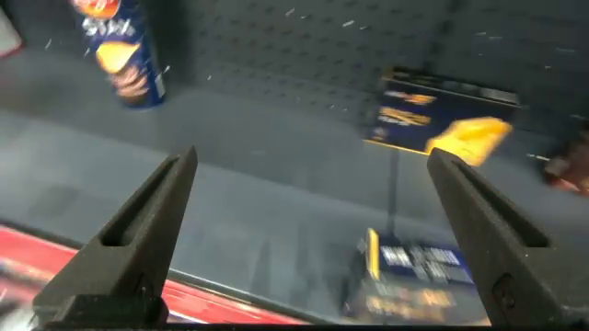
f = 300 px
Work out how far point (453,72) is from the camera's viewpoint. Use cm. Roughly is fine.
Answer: roughly 39 cm
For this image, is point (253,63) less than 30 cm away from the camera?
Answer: no
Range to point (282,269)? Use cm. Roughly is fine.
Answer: roughly 31 cm
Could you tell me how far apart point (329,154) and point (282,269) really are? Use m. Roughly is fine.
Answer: roughly 0.17 m
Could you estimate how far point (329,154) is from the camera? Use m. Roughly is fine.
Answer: roughly 0.41 m
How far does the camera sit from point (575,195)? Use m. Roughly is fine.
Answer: roughly 0.41 m
